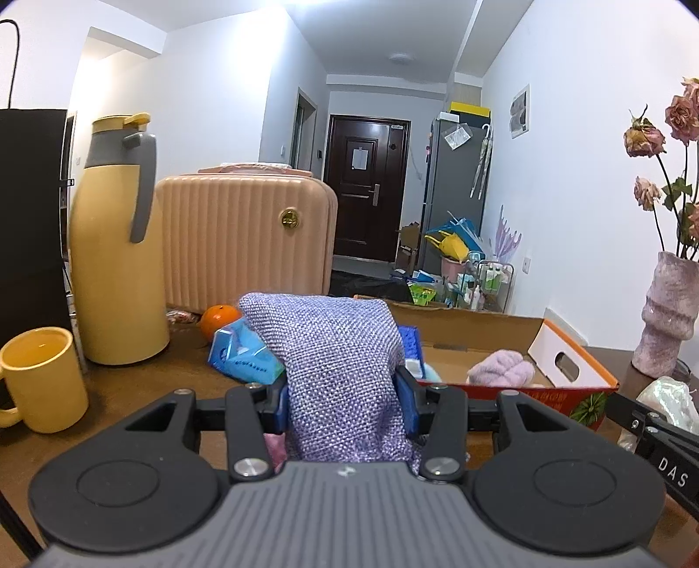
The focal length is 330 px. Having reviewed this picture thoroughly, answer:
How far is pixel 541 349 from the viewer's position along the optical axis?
46.4 centimetres

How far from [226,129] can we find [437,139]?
1.895 meters

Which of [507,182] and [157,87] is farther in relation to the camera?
[157,87]

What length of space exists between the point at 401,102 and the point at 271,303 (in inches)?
191.14

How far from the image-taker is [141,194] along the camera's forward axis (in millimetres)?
287

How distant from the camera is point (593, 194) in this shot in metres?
1.016

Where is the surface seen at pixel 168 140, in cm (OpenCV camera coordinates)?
(-170.9, -144.9, 252.9)

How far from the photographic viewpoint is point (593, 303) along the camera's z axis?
3.258ft

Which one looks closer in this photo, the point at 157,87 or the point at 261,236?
the point at 261,236

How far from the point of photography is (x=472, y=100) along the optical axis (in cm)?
302.8

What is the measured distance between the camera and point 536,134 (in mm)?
1585

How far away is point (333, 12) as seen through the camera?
2.196 metres

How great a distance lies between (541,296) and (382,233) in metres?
3.414

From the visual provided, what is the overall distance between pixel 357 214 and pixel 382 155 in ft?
3.142

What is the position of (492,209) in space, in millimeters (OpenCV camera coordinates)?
(1227, -704, 2534)

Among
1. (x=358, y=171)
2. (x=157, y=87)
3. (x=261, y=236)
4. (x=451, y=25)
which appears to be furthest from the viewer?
(x=358, y=171)

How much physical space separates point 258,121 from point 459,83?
230.5cm

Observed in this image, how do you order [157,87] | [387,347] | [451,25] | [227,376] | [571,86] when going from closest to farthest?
1. [387,347]
2. [227,376]
3. [571,86]
4. [451,25]
5. [157,87]

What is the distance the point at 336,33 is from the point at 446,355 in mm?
3569

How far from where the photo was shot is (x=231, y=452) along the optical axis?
6.5 cm

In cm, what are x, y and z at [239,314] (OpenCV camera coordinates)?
(-15.4, 3.1, 44.5)

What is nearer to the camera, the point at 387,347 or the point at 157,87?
the point at 387,347

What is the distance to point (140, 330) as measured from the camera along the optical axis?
35.2 cm
